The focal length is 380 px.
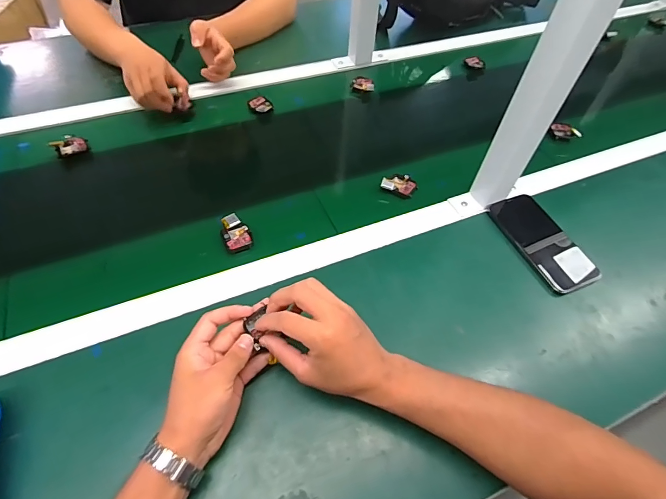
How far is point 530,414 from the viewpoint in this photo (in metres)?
0.335

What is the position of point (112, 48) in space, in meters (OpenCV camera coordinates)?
(-0.392, -0.358, 0.680)

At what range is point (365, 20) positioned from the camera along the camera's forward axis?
0.728 metres

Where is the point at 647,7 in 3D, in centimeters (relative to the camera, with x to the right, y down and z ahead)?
(83.0, -63.8, 100.9)

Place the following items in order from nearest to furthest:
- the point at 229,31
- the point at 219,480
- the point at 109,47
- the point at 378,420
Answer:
the point at 219,480, the point at 378,420, the point at 109,47, the point at 229,31

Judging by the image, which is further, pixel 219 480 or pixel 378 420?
pixel 378 420

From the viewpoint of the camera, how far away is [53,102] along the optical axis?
2.592 ft

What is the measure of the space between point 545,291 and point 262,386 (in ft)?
1.204

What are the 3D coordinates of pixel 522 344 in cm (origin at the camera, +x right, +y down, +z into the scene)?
(22.2, 11.2, 44.8)

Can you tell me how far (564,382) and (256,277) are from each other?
379 millimetres

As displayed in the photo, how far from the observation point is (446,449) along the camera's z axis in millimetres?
371

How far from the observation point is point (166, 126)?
26.83 inches

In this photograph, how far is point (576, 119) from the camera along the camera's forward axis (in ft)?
4.383

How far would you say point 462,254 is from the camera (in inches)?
20.52

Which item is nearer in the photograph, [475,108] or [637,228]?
[637,228]

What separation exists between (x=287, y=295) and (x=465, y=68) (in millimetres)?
717

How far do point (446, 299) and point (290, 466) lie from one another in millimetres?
259

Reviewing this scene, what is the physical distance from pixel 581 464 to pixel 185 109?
711mm

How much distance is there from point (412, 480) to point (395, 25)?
2.905ft

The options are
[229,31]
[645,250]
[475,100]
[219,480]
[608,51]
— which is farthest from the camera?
[608,51]

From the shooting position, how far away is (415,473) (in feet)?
1.199

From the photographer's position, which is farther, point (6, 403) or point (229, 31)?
point (229, 31)

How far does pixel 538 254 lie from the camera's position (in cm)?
51.3
